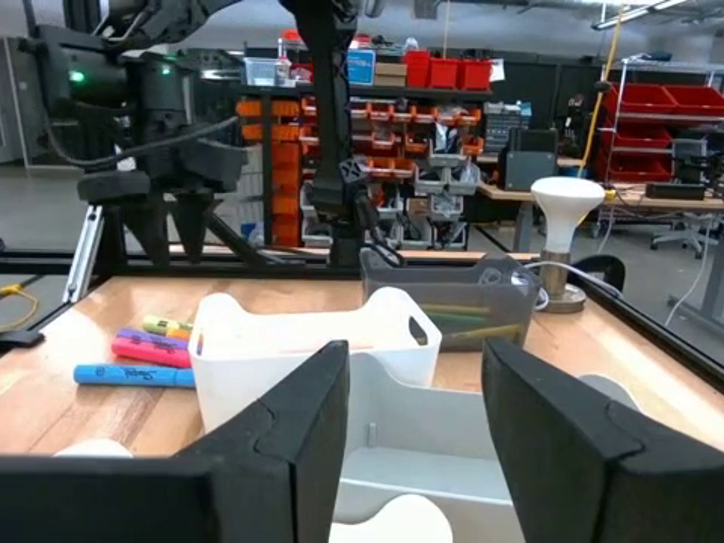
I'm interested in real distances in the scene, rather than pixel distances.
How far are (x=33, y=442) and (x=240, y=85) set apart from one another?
255.5 cm

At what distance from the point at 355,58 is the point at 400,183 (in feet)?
1.920

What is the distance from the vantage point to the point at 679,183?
2381 millimetres

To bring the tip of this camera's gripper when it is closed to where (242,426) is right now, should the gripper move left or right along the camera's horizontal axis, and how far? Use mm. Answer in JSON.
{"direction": "left", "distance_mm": 28}

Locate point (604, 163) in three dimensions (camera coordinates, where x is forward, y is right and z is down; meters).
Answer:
(3.561, 1.781, -0.793)

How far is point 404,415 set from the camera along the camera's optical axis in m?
0.347

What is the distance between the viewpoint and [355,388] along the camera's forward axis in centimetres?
34.8

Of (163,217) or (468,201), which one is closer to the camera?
(163,217)

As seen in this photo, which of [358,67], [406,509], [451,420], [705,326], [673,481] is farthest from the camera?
[705,326]

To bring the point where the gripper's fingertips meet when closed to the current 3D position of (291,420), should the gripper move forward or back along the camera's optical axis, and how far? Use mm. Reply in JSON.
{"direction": "back", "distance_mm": 42}

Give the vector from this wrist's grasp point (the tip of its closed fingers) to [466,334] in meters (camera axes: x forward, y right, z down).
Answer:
(0.433, 0.106, 0.050)

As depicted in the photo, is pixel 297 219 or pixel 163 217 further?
pixel 297 219

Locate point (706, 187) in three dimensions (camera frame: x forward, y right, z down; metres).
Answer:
(2.355, 1.686, -0.410)

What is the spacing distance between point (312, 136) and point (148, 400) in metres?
2.234

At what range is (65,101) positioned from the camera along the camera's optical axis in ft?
1.340

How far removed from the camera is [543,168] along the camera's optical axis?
2.272 m

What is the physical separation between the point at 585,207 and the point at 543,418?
2.004 feet

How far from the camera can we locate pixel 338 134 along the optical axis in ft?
2.220

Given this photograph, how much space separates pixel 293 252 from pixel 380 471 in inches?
21.51

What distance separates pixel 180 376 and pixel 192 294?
0.816 ft

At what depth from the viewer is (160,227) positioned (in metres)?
0.469

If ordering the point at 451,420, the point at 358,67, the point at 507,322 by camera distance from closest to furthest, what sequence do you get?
the point at 451,420 → the point at 507,322 → the point at 358,67

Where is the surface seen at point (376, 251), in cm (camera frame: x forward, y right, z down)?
(73.1, 2.2, -3.0)

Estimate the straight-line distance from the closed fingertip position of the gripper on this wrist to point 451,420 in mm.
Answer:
263

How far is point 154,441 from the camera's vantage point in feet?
1.239

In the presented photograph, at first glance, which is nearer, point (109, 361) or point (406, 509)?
point (406, 509)

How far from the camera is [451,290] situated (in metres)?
0.534
